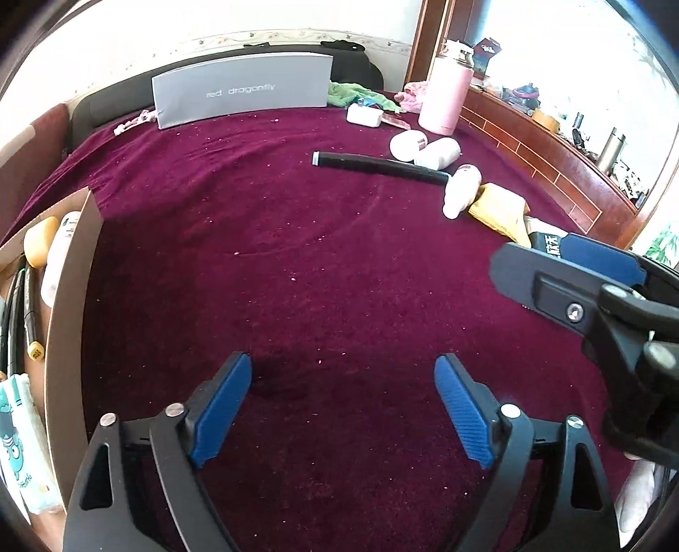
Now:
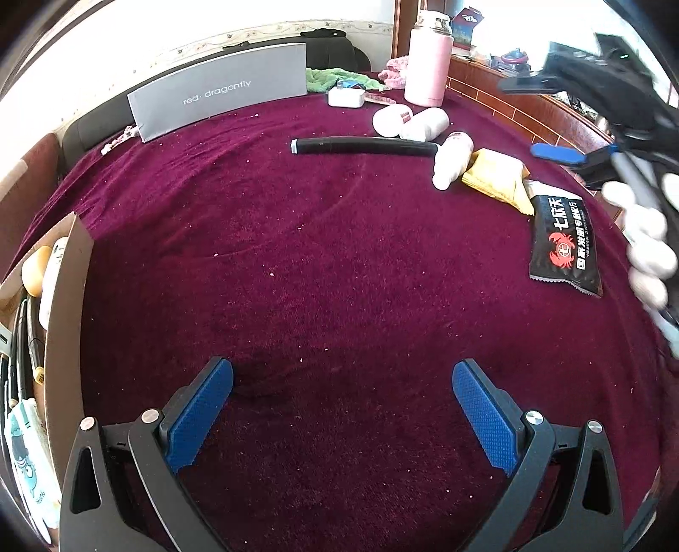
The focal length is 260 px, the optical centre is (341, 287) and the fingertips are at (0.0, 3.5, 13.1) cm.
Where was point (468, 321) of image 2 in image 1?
[467, 340]
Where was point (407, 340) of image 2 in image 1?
[415, 351]
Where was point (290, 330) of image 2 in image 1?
[309, 332]
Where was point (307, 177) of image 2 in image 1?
[328, 190]
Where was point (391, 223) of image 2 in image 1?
[404, 245]
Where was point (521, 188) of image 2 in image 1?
[521, 224]
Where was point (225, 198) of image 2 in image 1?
[247, 198]
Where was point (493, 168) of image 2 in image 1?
[498, 203]
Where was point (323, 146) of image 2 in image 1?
[343, 162]
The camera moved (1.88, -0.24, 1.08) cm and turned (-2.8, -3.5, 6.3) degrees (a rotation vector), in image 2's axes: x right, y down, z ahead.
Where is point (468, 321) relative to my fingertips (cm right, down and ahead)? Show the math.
In image 1: (467, 340)
Lens distortion: too large to triangulate
Estimated depth ≈ 12.5 cm
Right of the camera ≈ 6.8 cm
Down from the camera ≈ 1.8 cm
Offset = (right, down, depth) - fingertips = (6.8, 1.8, 12.5) - (0.0, 3.5, 13.1) = (6.8, -1.7, -0.6) cm
Would the fingertips close on that exact spot? no
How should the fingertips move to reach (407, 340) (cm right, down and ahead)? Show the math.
In image 1: (415, 351)
Lens distortion: small
With the camera's turn undone = (415, 351) rotated by (2.8, 3.5, -6.3) degrees = (438, 329)
Parallax in x = 438 - 407 = 31 px
Pixels from centre = 438 - 341 = 97 px
Depth = (focal length * move right - pixels from centre * move ahead) / parallax = (260 * 1.88 - 97 * 1.08) / 31 = (488.8 - 104.76) / 31 = 384.04 / 31 = 12.4 cm
Right of the camera ≈ 3.3 cm
Down from the camera ≈ 2.6 cm
Offset = (right, down, depth) - fingertips = (3.3, 2.6, 12.4) - (0.0, 3.5, 13.1) = (3.3, -0.9, -0.7) cm
Would the fingertips close on that exact spot? maybe
